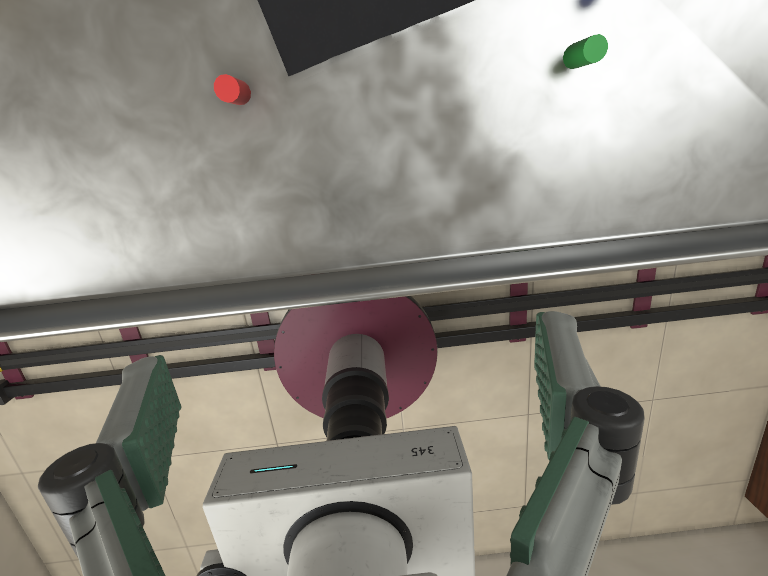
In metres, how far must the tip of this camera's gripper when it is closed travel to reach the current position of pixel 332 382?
0.840

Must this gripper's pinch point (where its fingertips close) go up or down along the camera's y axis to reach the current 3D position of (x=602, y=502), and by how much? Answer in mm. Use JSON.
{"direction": "down", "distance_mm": 17}

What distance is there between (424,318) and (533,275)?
679 mm

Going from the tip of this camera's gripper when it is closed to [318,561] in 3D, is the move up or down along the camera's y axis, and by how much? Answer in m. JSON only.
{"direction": "down", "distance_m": 0.317}

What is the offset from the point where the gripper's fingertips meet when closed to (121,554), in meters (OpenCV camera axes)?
(-0.039, 0.023, -0.079)

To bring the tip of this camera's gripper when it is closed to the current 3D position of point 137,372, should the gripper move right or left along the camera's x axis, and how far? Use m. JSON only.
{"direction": "left", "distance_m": 0.073}

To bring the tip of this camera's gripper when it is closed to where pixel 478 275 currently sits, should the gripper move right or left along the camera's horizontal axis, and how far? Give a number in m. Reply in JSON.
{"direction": "right", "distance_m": 0.121}

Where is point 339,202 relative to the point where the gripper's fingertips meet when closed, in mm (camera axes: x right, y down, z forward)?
(-44, -134, 345)

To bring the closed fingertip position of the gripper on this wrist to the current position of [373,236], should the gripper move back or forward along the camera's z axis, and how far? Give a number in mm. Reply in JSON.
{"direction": "forward", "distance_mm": 363}

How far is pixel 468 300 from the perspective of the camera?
1400 millimetres

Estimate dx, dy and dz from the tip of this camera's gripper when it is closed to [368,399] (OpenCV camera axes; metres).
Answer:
(-0.023, 0.217, 0.726)

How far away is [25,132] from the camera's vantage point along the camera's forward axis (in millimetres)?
455

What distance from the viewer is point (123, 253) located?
51.0 centimetres

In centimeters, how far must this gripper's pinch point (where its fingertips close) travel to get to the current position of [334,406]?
76.1

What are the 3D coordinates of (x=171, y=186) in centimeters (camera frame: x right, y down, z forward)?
(-25.6, -12.2, 48.4)

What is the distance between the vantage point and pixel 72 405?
4.834 feet

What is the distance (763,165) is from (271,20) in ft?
2.036

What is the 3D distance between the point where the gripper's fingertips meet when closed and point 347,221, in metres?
0.373

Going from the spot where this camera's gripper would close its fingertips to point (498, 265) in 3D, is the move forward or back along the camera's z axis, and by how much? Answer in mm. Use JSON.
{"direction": "forward", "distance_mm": 336}

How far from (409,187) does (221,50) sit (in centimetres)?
25.4
